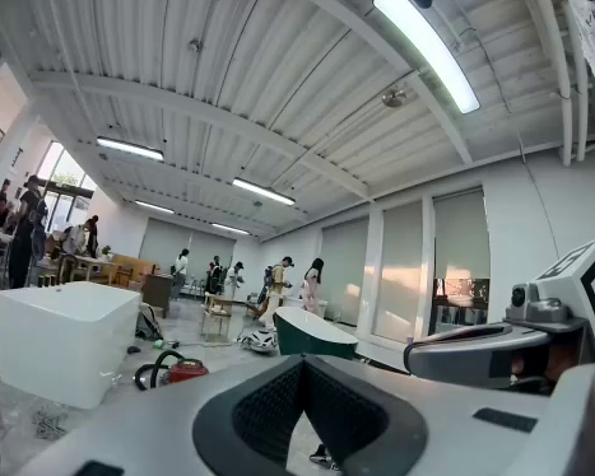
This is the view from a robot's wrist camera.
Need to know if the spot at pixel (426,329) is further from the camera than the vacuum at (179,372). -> yep
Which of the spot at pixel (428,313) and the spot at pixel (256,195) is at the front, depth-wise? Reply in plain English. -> The nearer one is the spot at pixel (428,313).
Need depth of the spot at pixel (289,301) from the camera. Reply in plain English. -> Somewhere near 4.08 metres.
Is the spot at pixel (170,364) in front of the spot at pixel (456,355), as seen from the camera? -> nope
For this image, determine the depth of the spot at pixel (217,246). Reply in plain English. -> Depth: 5.85 metres.
